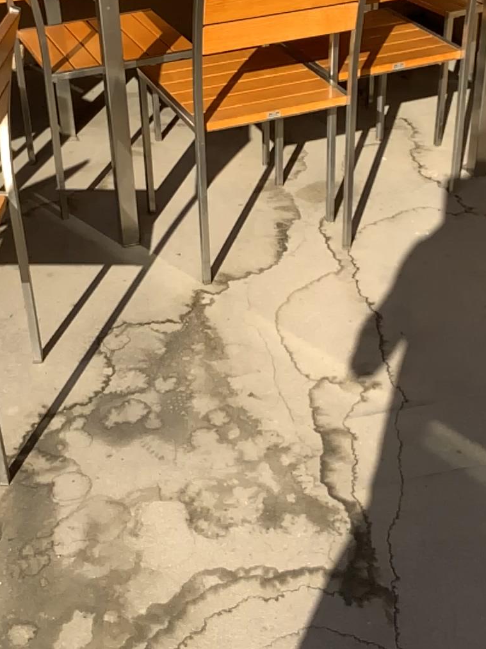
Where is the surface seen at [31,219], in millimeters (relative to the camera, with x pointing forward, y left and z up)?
(3123, 645, 323)

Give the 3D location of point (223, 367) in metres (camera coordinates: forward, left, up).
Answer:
(2.45, 0.05, -0.10)

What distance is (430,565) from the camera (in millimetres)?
1912

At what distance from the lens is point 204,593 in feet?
6.14

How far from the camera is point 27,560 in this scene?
1950 mm

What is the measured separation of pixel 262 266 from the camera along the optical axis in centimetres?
283

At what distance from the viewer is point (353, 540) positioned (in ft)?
6.47

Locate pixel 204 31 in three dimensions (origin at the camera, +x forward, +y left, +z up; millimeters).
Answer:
(2351, 89, 676)

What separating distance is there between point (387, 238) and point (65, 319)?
97 centimetres

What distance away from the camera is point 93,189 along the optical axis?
3.26 metres

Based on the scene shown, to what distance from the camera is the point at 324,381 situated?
239 cm

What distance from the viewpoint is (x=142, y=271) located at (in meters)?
2.81

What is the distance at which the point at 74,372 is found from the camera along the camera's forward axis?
8.01 feet

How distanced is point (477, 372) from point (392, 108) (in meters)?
1.66
